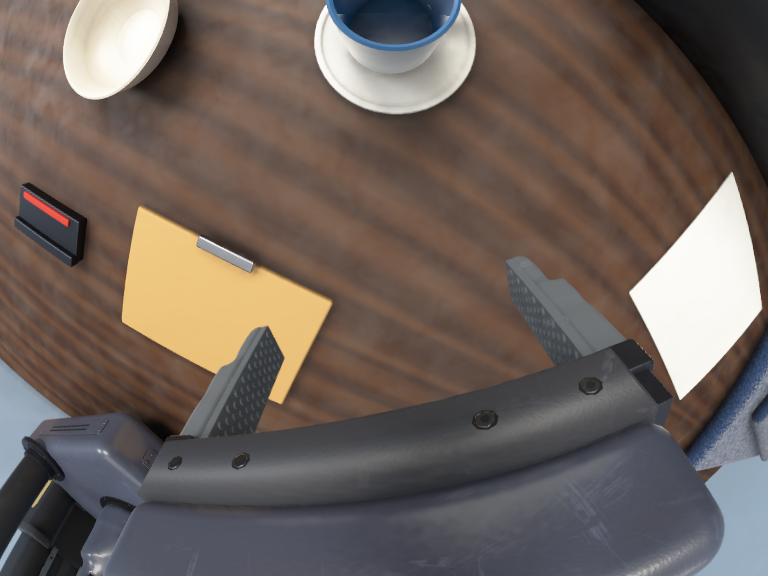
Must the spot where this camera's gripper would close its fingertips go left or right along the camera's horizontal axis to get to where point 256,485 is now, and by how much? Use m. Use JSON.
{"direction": "left", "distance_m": 0.026}

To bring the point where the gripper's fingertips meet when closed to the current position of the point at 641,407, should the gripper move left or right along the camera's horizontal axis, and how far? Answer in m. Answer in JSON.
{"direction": "right", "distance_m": 0.042}

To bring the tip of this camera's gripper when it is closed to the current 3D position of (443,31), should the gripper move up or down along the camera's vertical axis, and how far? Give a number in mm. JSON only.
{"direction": "up", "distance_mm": 152}

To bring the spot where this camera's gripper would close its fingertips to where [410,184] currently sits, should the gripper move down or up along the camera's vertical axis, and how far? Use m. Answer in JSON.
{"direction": "up", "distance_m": 0.098}

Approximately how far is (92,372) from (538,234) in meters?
0.60

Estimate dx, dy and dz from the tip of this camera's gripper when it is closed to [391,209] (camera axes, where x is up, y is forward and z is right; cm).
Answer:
(7.8, 13.6, 0.5)

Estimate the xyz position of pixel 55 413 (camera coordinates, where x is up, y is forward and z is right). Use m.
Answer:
(-0.810, 1.445, -2.121)

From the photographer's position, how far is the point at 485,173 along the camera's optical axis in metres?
0.28

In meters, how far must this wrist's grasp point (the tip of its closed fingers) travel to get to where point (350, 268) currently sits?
0.16

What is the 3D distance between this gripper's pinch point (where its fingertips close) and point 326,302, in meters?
0.17

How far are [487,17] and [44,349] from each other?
721 millimetres

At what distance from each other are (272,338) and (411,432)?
115 millimetres

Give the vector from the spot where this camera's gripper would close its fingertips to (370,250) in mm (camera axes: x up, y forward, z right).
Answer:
(44, 151, -13)

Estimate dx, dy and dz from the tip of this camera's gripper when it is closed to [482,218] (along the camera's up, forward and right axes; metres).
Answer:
(0.072, 0.139, 0.085)

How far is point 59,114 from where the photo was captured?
0.769ft

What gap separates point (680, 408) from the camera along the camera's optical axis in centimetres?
41.3

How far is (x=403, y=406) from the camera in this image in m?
0.38

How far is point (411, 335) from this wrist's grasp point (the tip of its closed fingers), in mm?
192

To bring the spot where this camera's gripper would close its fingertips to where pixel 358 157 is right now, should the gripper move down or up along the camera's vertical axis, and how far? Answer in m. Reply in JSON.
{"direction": "up", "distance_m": 0.118}

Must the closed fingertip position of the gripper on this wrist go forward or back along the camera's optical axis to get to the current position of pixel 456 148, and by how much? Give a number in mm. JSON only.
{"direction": "forward", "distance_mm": 114}
